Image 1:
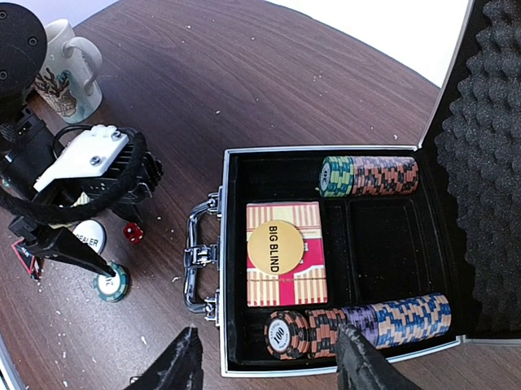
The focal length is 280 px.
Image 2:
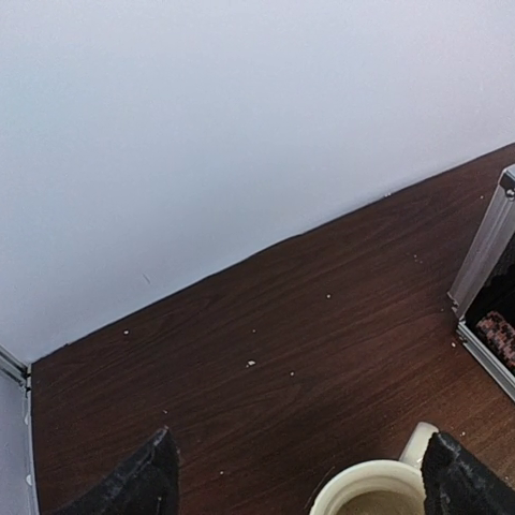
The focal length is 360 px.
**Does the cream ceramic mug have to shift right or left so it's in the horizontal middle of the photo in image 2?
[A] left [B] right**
[A] left

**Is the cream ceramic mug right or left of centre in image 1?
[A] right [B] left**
[B] left

